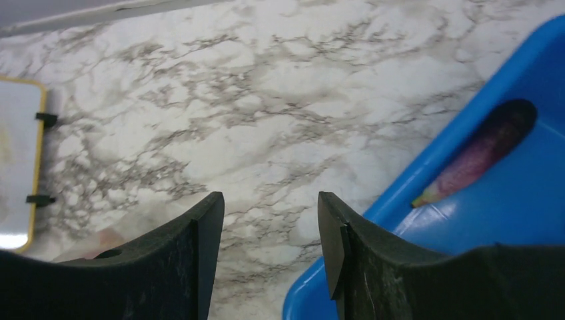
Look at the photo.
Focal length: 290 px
**How far forward until the jaws are level with the blue bin at column 507, row 210? Roughly is fine. Don't use digits.**
Eight centimetres

**How far to the side of the end effector does the blue bin at column 507, row 210 lie? Roughly is fine. Don't use digits.**
Right: twenty-seven centimetres

